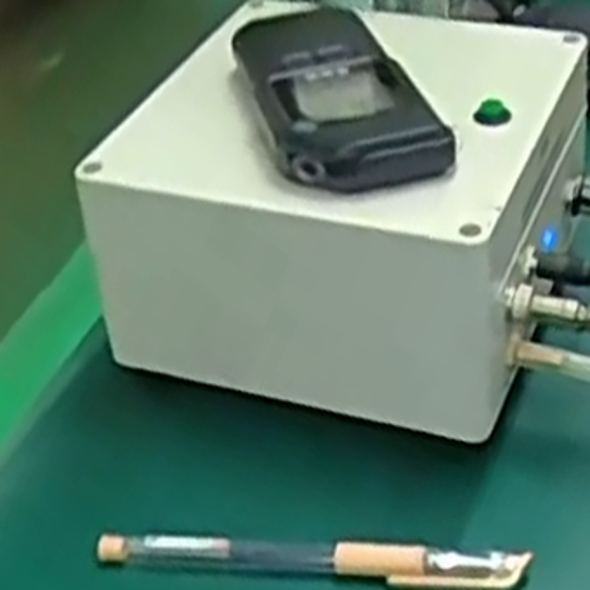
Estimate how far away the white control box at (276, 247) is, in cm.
53.4
